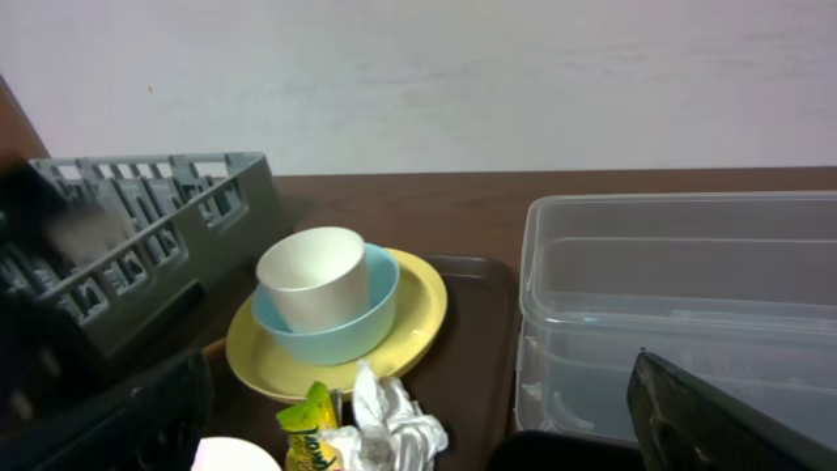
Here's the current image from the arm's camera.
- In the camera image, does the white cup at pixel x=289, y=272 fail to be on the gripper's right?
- Yes
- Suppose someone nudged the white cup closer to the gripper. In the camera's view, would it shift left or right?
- Right
